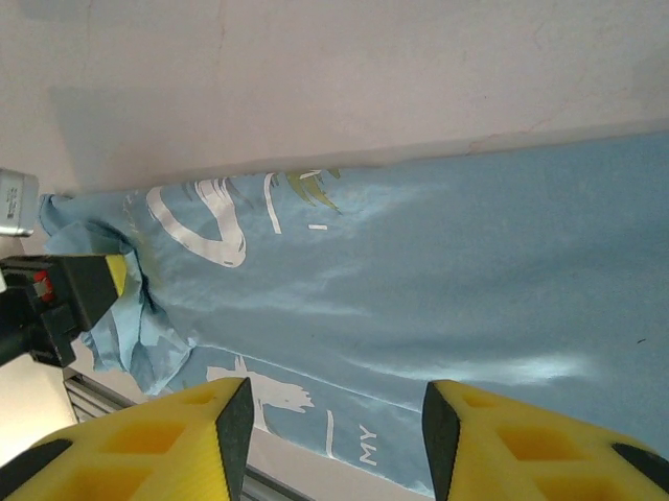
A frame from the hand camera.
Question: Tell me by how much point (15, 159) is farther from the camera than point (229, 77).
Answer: Approximately 0.279m

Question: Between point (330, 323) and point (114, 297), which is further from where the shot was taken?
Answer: Point (114, 297)

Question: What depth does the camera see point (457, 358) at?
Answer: Approximately 0.206m

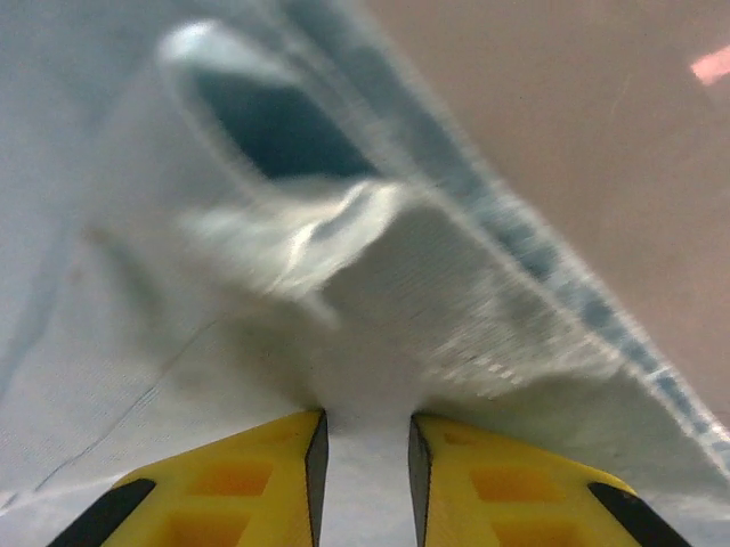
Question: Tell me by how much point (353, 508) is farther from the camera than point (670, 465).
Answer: Approximately 0.037m

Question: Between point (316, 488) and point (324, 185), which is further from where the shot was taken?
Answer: Point (316, 488)

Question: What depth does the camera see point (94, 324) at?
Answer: Approximately 0.084m

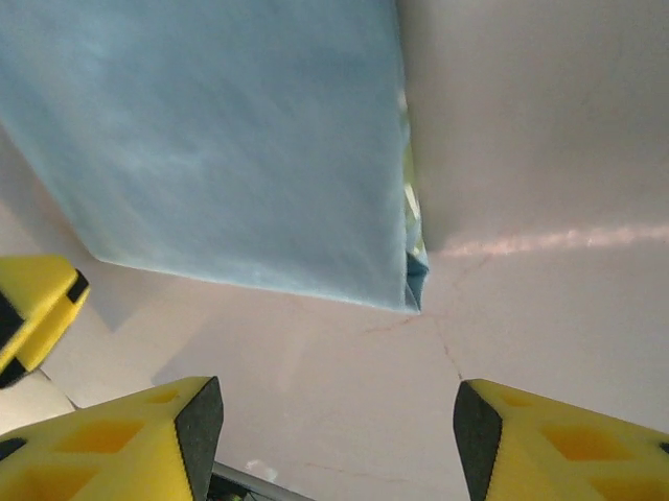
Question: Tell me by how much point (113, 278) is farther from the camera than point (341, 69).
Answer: Approximately 0.175m

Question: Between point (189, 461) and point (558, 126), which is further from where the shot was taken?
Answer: Point (558, 126)

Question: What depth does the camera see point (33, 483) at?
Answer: Approximately 0.058m

